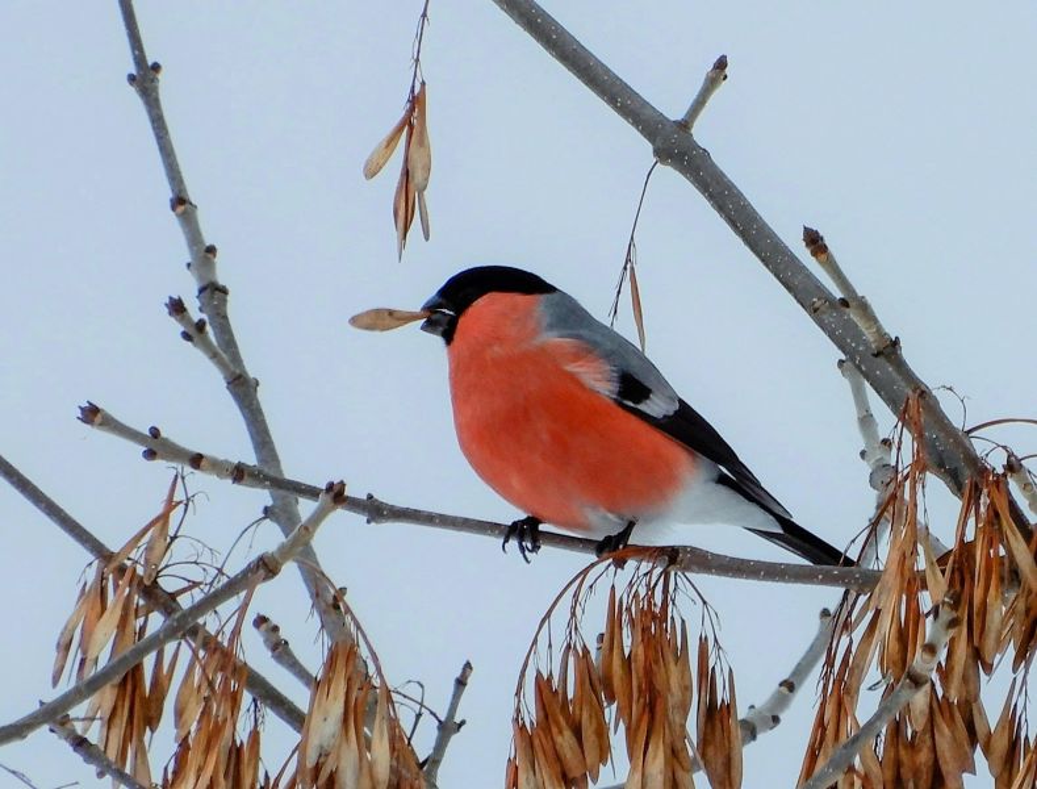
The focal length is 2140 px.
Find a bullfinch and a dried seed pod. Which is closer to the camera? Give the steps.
Bullfinch: pixel (588, 424), depth: about 76.8 cm
Dried seed pod: pixel (419, 143), depth: about 60.7 cm
Compare the depths: 60.7 < 76.8
Closer to the camera: dried seed pod
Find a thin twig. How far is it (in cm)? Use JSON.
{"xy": [475, 527], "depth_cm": 62.0}
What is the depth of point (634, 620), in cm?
57.4
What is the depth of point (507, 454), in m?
0.76
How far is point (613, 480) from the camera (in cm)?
76.5
